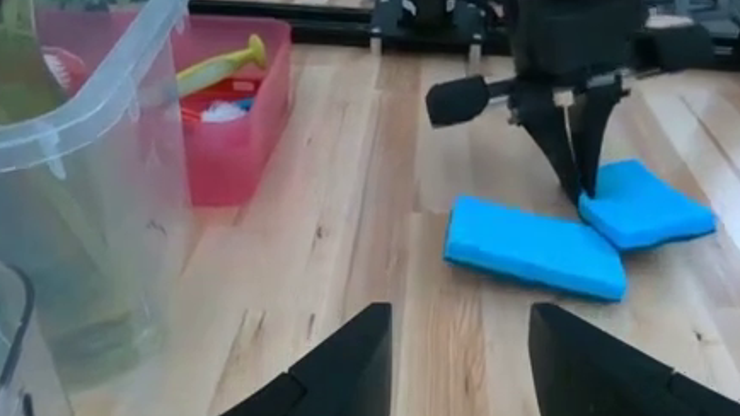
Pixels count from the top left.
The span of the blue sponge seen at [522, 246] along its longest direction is 105 mm.
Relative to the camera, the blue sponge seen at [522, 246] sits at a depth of 328 mm.
